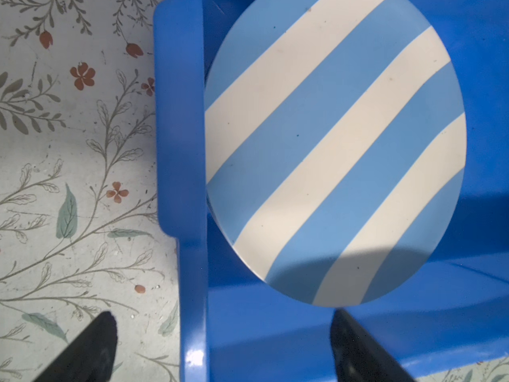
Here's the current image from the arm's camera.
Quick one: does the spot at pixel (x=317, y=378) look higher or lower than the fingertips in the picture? Lower
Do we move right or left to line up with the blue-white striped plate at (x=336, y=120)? Right
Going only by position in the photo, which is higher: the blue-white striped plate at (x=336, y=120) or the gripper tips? The blue-white striped plate at (x=336, y=120)
